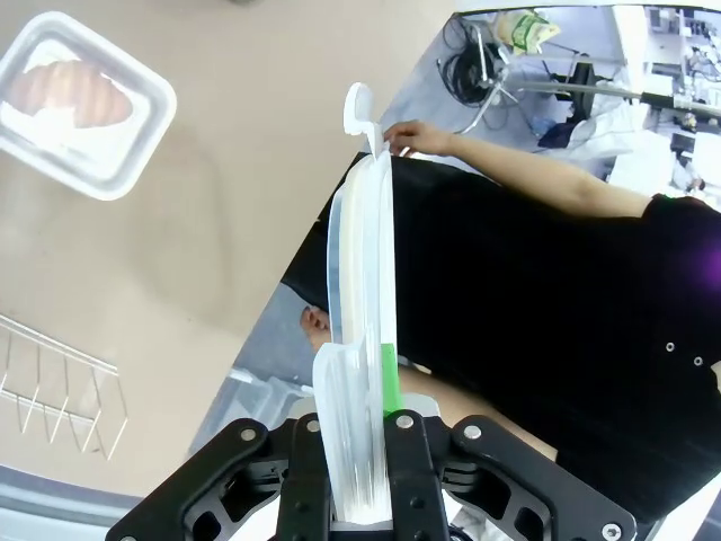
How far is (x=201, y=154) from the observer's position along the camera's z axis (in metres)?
0.444

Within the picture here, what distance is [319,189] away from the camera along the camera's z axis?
1.883ft

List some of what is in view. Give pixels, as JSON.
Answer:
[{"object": "wire rack", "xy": [56, 389]}, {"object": "clear white-rimmed lid", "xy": [361, 293]}]

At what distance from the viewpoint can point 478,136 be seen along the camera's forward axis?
222.2 cm

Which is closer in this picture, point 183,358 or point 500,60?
point 183,358

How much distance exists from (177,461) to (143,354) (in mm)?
199

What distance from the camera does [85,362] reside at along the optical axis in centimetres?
41.4

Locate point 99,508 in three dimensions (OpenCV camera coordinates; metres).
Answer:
(-1.117, 0.983, 1.298)

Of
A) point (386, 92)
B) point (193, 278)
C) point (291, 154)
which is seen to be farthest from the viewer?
point (386, 92)

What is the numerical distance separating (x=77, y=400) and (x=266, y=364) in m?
1.367

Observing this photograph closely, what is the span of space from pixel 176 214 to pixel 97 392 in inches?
9.86

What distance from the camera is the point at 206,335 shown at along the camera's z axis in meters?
0.523

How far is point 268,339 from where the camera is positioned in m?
1.737

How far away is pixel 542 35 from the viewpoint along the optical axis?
187.8 centimetres

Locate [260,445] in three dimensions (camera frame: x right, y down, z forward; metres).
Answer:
(-0.025, 0.042, 0.096)

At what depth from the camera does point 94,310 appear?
408 millimetres

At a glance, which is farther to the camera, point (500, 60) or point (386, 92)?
point (500, 60)

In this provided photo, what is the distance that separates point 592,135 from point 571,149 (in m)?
0.184
